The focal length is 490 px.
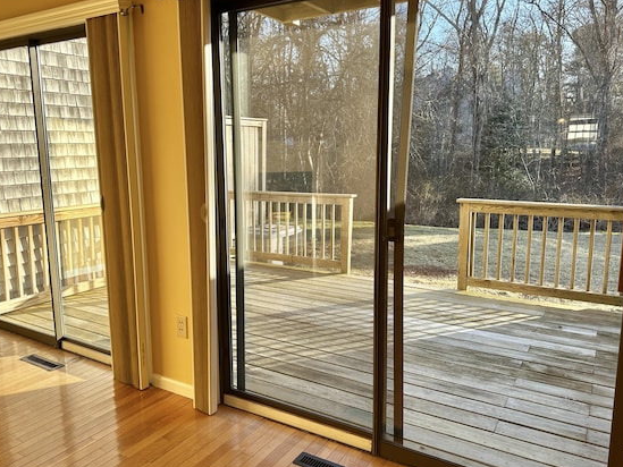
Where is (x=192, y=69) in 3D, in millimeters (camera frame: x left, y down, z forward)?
(596, -820, 2412)

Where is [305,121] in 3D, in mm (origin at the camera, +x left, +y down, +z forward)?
(29, -537, 2344)

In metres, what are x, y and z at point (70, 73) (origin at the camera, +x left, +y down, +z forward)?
(1.57, -1.05, 3.11)

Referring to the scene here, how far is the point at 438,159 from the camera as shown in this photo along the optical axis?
2048mm

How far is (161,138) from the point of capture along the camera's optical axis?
8.67 feet

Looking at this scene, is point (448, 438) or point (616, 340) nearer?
point (616, 340)

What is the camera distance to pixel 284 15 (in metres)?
2.33

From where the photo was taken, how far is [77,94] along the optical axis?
10.3ft

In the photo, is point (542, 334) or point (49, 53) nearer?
point (542, 334)

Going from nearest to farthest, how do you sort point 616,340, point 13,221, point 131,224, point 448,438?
point 616,340 → point 448,438 → point 131,224 → point 13,221

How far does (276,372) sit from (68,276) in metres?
1.86

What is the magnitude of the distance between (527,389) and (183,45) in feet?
7.47

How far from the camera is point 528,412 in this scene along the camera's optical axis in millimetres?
2219

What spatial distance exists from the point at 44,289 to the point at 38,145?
3.76 ft

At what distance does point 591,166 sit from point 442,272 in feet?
2.28

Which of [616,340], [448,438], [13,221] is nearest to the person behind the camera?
[616,340]

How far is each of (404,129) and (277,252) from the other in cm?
91

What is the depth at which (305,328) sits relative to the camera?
2.56 meters

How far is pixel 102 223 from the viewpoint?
9.39ft

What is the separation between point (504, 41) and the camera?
1.87m

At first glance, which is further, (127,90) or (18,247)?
(18,247)

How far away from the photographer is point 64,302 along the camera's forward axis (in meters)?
3.50

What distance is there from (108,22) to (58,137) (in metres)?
1.05
